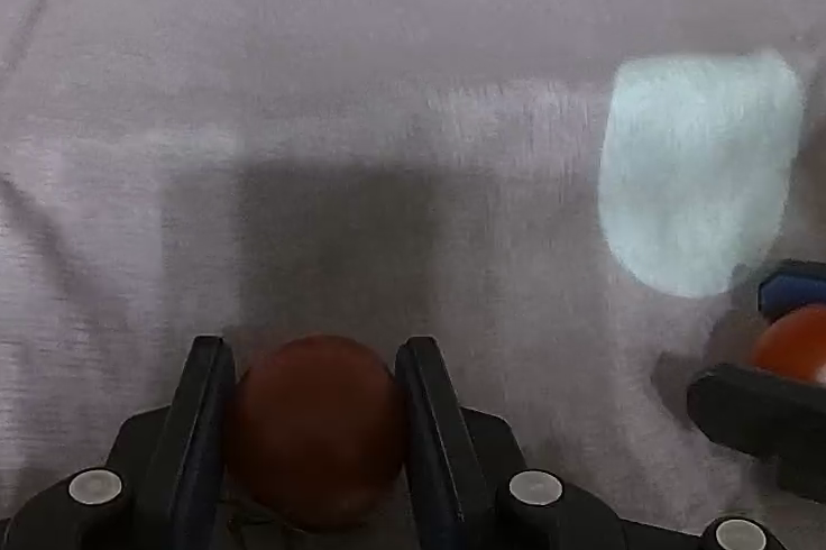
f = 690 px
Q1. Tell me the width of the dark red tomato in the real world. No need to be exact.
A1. 3 cm

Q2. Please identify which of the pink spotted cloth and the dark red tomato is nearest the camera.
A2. the dark red tomato

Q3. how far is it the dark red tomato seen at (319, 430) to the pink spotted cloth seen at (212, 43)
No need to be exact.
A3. 11 cm

